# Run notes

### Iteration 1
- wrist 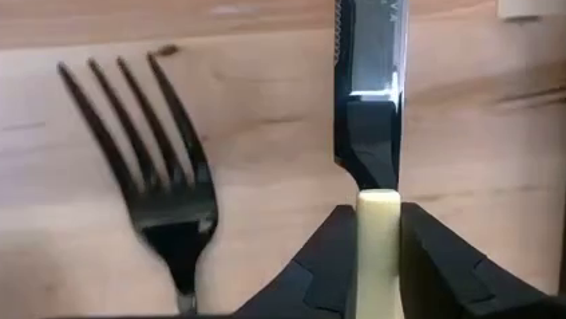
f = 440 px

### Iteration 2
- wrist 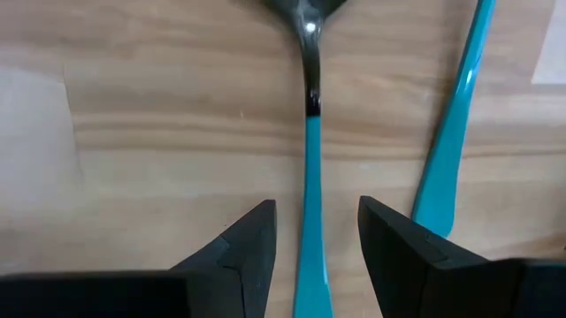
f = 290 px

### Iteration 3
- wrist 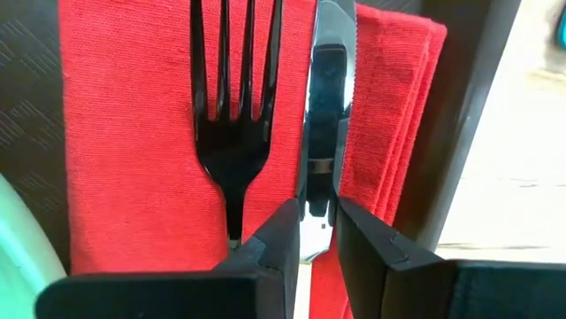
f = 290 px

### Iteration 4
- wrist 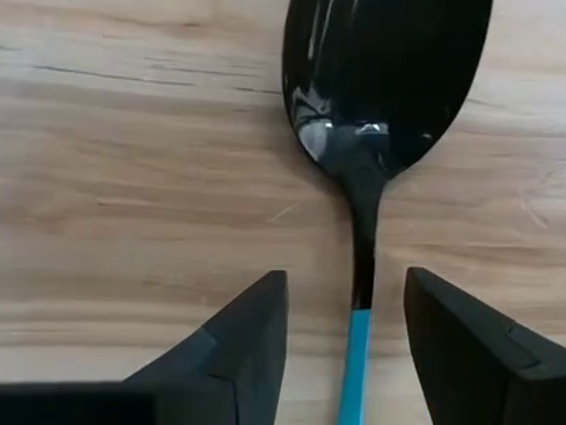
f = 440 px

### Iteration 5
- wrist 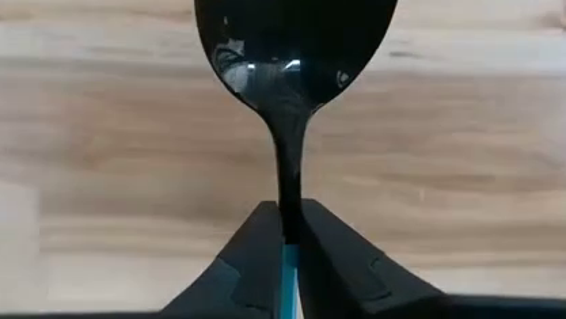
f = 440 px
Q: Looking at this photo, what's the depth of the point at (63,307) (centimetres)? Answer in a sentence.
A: The point at (63,307) lies at roughly 13.5 cm from the camera.
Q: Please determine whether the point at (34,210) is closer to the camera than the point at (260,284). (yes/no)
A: No.
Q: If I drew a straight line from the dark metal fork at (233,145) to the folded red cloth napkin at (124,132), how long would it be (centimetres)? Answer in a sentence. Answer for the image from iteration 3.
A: The Euclidean distance from the dark metal fork at (233,145) to the folded red cloth napkin at (124,132) measures 3.6 cm.
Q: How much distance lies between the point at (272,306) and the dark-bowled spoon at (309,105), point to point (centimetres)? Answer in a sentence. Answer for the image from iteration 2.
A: The distance from the point at (272,306) to the dark-bowled spoon at (309,105) is 8.4 cm.
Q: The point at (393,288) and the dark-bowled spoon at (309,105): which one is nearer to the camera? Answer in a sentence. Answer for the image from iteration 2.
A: Between the point at (393,288) and the dark-bowled spoon at (309,105), the one closer to the camera is the point at (393,288).
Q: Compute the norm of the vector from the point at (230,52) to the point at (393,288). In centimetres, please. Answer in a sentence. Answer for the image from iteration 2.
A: The distance of the point at (230,52) from the point at (393,288) is about 8.1 cm.
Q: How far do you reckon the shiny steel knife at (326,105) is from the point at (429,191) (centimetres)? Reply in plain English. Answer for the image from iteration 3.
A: Straight-line distance, the shiny steel knife at (326,105) to the point at (429,191): 5.5 cm.
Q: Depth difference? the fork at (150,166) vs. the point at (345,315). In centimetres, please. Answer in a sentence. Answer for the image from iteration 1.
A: From the camera, the fork at (150,166) is more distant than the point at (345,315) by 6.4 cm.
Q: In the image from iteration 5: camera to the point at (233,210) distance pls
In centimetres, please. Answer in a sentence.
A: The z-distance from the camera to the point at (233,210) is 13.4 cm.
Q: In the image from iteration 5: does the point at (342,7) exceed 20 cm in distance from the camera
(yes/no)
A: No.
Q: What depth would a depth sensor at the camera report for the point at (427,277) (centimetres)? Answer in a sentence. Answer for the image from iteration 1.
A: In camera coordinates, the point at (427,277) has a depth of 7.2 cm.
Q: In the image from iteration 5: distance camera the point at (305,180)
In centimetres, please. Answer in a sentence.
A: In camera coordinates, the point at (305,180) has a depth of 13.5 cm.
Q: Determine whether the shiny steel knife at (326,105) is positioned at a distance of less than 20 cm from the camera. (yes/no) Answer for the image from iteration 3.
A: Yes.
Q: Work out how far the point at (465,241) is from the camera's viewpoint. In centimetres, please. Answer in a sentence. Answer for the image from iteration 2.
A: In camera coordinates, the point at (465,241) has a depth of 13.3 cm.
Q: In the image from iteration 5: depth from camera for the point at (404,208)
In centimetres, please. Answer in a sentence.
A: The photo places the point at (404,208) at a depth of 13.9 cm.
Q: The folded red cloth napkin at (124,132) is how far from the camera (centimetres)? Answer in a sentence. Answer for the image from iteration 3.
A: In camera coordinates, the folded red cloth napkin at (124,132) has a depth of 9.4 cm.
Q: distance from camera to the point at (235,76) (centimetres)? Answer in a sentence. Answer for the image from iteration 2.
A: The camera is separated from the point at (235,76) by 8.9 cm.
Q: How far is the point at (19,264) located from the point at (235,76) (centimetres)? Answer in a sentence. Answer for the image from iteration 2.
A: In the real scene, the point at (19,264) and the point at (235,76) are separated by 9.4 cm, point to point.
